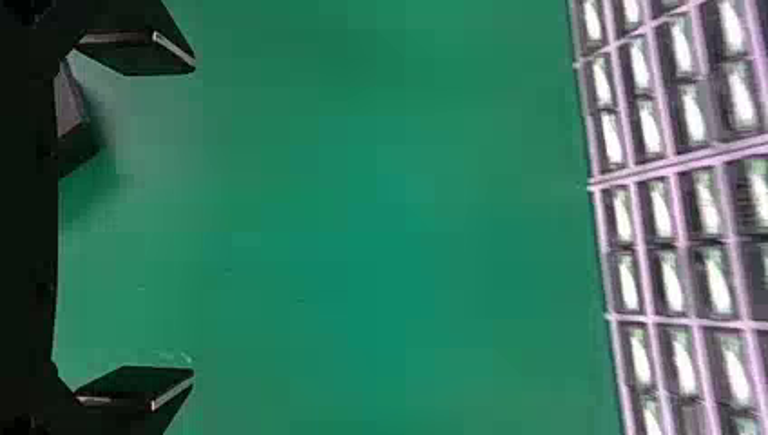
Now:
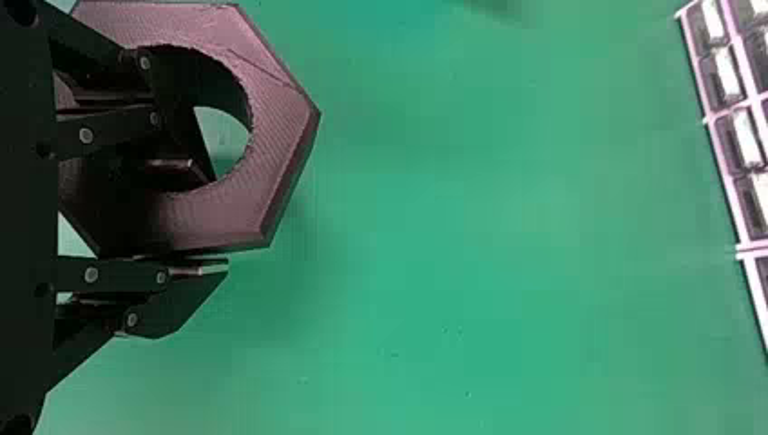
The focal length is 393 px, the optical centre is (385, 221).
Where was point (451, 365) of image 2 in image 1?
[291, 279]
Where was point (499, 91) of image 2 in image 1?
[356, 30]
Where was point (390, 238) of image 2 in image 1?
[231, 168]
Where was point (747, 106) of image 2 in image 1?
[606, 52]
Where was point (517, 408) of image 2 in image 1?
[355, 314]
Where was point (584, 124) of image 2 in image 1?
[447, 64]
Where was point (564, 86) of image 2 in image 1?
[429, 26]
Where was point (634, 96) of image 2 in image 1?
[505, 39]
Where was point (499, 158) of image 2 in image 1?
[351, 96]
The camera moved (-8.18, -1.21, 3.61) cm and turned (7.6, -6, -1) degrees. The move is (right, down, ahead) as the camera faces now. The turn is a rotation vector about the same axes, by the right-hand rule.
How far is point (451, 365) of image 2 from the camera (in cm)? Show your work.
Match in image 1: (291, 279)
Lens distortion: small
With the camera's turn undone = (291, 279) rotated by (-7.6, 6, 1) degrees = (330, 331)
Parallax in x = 330 - 451 = -121 px
Pixels from centre = 330 - 385 = -55 px
Depth = (focal length * move right - pixels from centre * move ahead) / parallax = (393 * (-8.18) - (-55) * 3.61) / (-121) = (-3214.74 - (-198.55)) / (-121) = -3016.19 / (-121) = 24.9 cm
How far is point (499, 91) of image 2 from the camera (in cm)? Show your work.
Match in image 1: (356, 30)
Lens distortion: small
With the camera's turn undone = (356, 30) rotated by (-7.6, 6, 1) degrees = (400, 91)
Parallax in x = 400 - 499 = -99 px
Pixels from centre = 400 - 385 = 15 px
Depth = (focal length * move right - pixels from centre * move ahead) / parallax = (393 * (-8.18) - 15 * 3.61) / (-99) = (-3214.74 - 54.15) / (-99) = -3268.89 / (-99) = 33.0 cm
